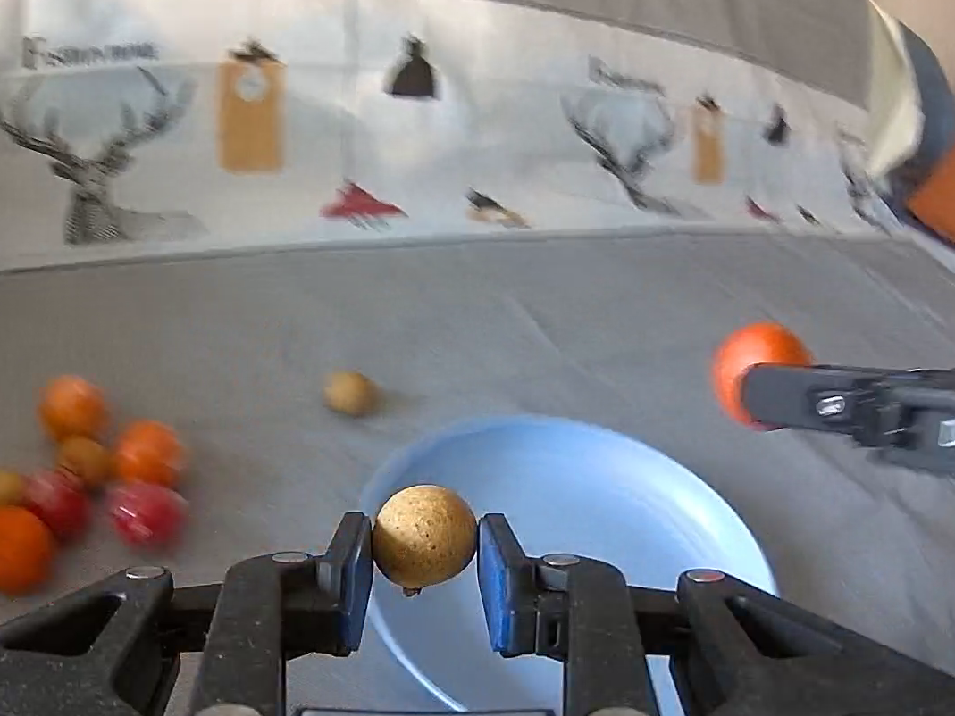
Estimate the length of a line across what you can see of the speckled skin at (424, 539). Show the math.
Physical size ≈ 2.2 cm
Edge pixels: (403, 490), (442, 581)
Apparent size = √((442 - 403)² + (581 - 490)²) = 99 px
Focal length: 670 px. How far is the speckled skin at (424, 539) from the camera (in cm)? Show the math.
Distance from the camera = focal length × physical size / apparent size = 670 × 2.2 / 99 = 14.9 cm
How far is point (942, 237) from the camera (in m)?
1.099
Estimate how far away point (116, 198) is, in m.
0.536
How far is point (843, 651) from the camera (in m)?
0.066
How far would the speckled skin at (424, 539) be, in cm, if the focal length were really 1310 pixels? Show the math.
Distance from the camera = focal length × physical size / apparent size = 1310 × 2.2 / 99 = 29.1 cm
